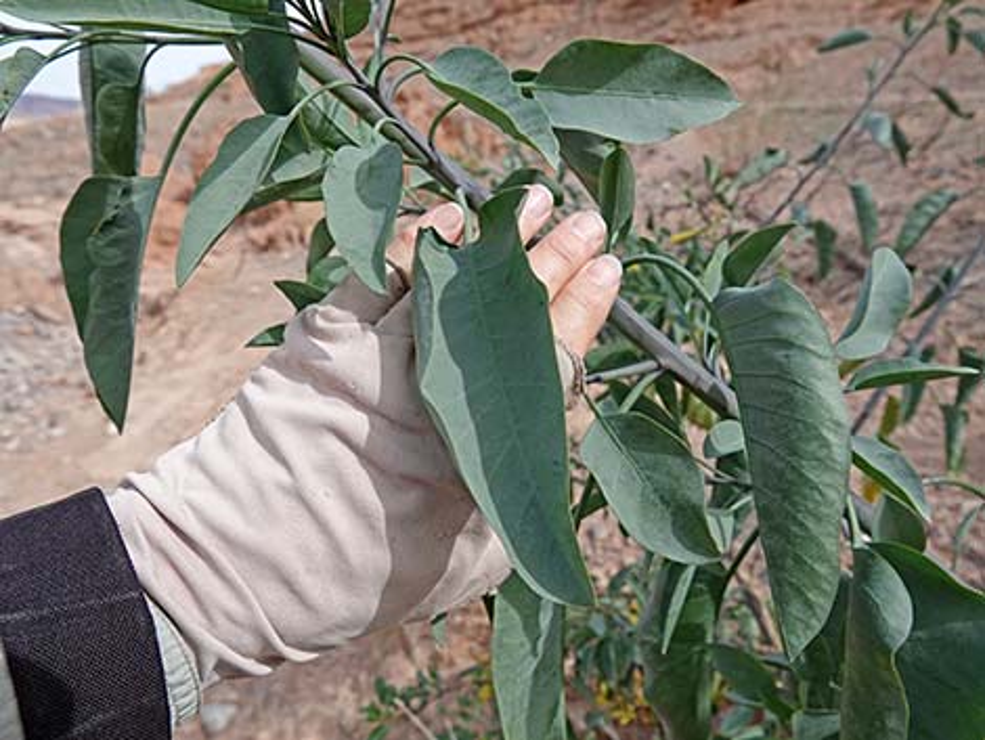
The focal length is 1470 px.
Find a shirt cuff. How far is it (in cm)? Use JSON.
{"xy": [174, 669], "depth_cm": 52.4}
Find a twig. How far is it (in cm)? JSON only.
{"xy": [478, 196], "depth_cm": 52.6}
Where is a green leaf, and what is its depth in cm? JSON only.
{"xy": [501, 393], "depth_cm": 41.5}
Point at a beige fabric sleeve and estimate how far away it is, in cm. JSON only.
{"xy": [311, 502], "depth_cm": 50.9}
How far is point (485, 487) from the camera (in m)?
0.408
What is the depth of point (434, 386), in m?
0.414
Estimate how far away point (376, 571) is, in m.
0.518
